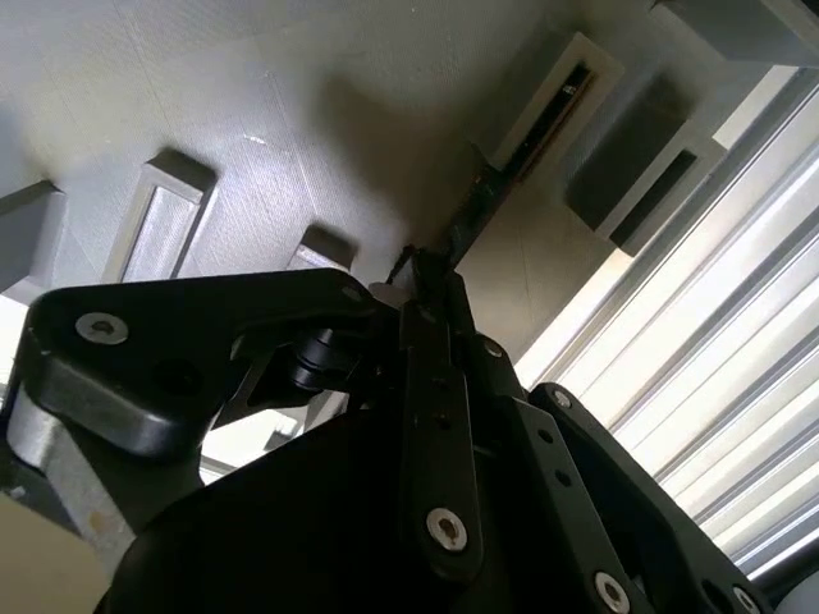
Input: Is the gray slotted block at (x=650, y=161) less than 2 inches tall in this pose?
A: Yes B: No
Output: A
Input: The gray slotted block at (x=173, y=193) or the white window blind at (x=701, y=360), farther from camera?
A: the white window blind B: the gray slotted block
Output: A
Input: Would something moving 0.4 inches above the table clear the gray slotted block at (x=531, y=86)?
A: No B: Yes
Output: A
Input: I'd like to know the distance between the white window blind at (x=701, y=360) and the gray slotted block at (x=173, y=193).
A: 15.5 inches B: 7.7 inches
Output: B
